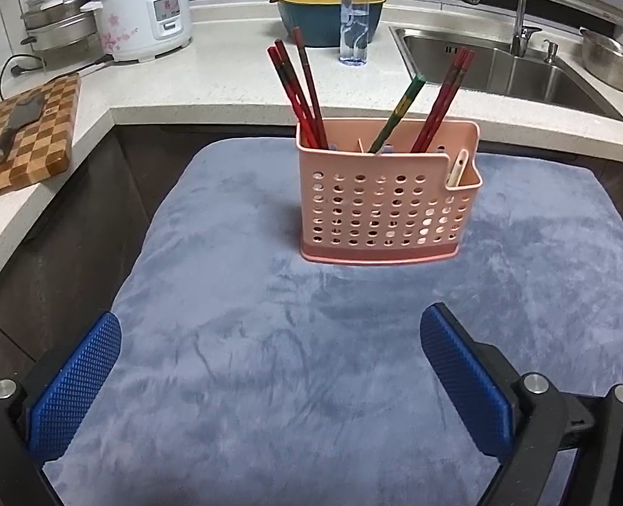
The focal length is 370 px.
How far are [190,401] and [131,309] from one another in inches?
5.12

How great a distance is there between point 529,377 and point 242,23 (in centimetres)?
108.9

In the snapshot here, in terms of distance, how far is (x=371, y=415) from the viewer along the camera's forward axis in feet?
0.958

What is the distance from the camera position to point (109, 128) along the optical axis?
1.889ft

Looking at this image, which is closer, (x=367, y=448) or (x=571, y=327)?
(x=367, y=448)

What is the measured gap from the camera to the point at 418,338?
341 mm

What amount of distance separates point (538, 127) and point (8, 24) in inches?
54.60

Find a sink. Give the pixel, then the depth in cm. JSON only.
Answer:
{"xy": [499, 75], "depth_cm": 89.3}

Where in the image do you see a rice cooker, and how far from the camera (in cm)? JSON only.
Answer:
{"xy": [143, 12], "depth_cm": 60.7}

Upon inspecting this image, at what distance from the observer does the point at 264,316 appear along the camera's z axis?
357 millimetres

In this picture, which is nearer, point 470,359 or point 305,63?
point 470,359

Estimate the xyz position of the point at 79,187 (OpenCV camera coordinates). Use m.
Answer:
(-0.392, -0.101, 0.527)

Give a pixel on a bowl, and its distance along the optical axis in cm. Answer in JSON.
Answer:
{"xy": [326, 12], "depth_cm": 64.3}

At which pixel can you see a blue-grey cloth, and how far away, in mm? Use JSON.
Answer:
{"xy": [326, 380], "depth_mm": 314}

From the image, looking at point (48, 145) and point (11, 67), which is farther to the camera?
point (11, 67)

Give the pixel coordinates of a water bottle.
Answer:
(353, 21)

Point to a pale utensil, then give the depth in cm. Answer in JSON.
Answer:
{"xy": [457, 170], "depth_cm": 37.0}

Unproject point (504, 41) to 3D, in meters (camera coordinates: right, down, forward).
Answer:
(0.619, -0.610, 0.879)

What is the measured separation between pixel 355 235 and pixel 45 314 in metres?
0.490

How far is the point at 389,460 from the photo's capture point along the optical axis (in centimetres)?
26.5

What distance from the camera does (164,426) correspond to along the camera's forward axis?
275mm

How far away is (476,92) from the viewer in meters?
0.596

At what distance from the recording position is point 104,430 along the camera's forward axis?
10.41 inches
